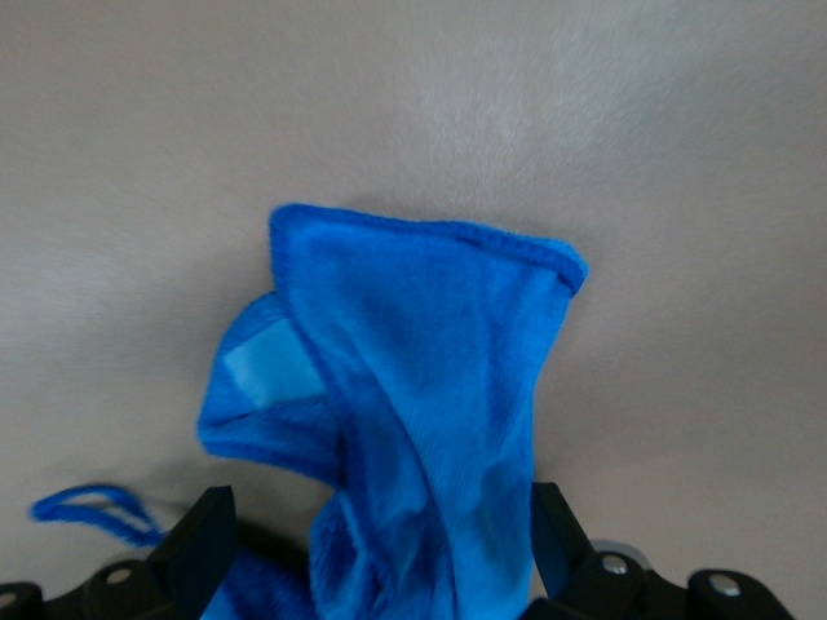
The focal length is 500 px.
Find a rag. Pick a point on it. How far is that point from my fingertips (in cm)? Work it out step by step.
Where the fingertips would meet: pixel (383, 494), depth: about 16.4 cm
Rag: pixel (414, 375), depth: about 15.8 cm
Forward = object depth - fingertip depth = 15.8 - 16.4 = -0.6 cm
Right of the fingertips: about 1.0 cm
Down from the fingertips: about -4.0 cm
Distance = sqrt(forward^2 + right^2 + down^2) = sqrt((-0.6)^2 + 1.0^2 + (-4.0)^2) = 4.2 cm
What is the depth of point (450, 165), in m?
0.165
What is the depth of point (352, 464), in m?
0.163
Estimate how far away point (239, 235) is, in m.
0.169
